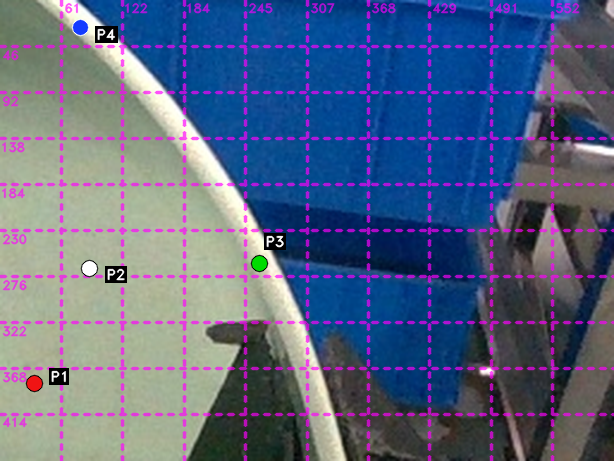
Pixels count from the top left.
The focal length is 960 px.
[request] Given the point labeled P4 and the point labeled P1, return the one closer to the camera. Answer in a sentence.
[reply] Of the point labeled P4 and the point labeled P1, the camera is closer to the point labeled P4.
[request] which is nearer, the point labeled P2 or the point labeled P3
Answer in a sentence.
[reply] Measured from the camera, the closer of the point labeled P2 and the point labeled P3 is the point labeled P3.
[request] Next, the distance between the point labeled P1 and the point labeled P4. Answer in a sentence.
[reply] The real-world distance between the point labeled P1 and the point labeled P4 is approximately 6.1 centimetres.
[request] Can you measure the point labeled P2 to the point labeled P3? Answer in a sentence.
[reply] distance from the point labeled P2 to the point labeled P3 is roughly 3.2 centimetres
